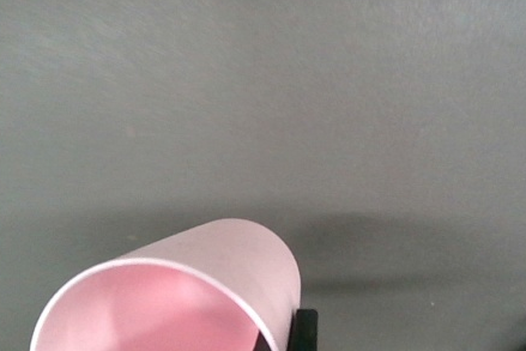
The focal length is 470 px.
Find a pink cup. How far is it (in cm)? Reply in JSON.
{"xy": [183, 304], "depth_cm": 20.4}
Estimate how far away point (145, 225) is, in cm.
27.0
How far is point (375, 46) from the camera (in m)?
0.249
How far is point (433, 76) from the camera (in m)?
0.249
